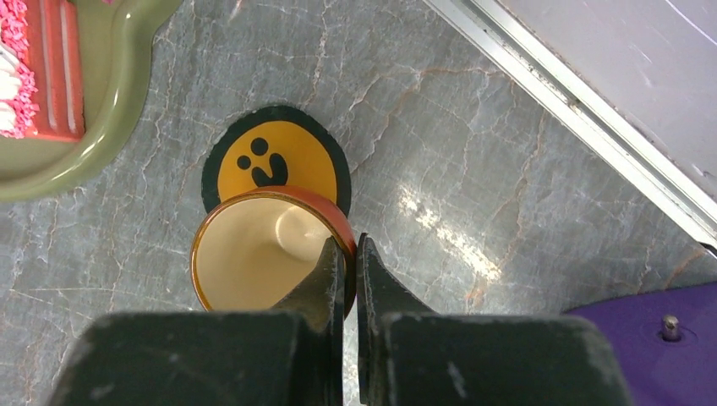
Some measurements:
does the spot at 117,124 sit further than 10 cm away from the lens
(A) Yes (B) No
(A) Yes
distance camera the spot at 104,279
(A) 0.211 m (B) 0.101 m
(A) 0.211 m
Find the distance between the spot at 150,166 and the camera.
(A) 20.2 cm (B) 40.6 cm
(A) 20.2 cm
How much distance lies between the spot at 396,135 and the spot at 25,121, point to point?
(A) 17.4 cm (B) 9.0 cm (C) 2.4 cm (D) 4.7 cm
(A) 17.4 cm
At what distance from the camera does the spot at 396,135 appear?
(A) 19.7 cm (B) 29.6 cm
(A) 19.7 cm
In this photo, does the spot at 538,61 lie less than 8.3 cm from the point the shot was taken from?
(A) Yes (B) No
(B) No
